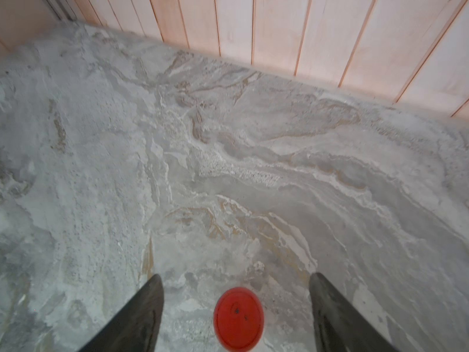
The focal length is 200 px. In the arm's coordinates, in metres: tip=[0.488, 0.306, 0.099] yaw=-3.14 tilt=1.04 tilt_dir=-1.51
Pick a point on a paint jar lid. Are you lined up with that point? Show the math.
Paint jar lid: at (239, 312)
Going straight down, the gripper lands at: (246, 292)
Offset right in the picture ≈ -0.004 m
Offset up in the picture ≈ -0.010 m
Picture right, in the arm's axes = (cos(yaw), sin(yaw)) = (cos(-3.14), sin(-3.14)) = (-1.000, -0.002)
Picture up, in the arm's axes = (-sin(yaw), cos(yaw)) = (0.002, -1.000)
Move = offset right × picture right + offset up × picture up = -0.004 × (-1.000, -0.002) + (-0.010) × (0.002, -1.000) = (0.004, 0.010) m
New position = tip + move = (0.488, 0.306) + (0.004, 0.010) = (0.492, 0.316) m
Length of the move = √(0.004² + 0.010²) = 0.011 m
Lined up (within 0.02 m)? 0.011 < 0.02, so yes
